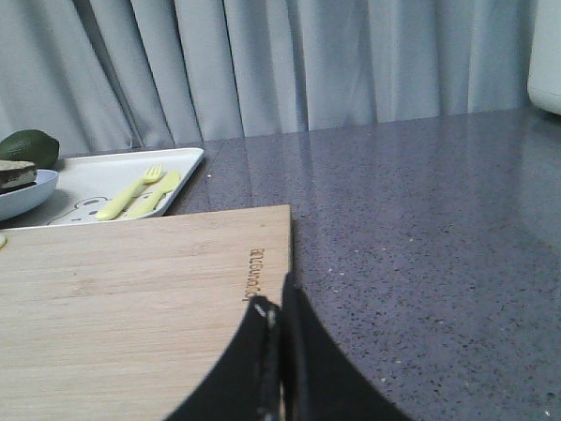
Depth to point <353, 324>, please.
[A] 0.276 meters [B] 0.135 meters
A
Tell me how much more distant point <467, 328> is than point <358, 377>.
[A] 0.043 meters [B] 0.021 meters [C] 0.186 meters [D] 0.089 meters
C
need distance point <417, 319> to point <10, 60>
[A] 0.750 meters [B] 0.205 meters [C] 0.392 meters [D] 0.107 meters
A
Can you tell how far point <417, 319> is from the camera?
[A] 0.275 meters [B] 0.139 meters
A
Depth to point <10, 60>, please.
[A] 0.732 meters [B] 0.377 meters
A
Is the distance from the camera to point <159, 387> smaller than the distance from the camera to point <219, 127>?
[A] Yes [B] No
A
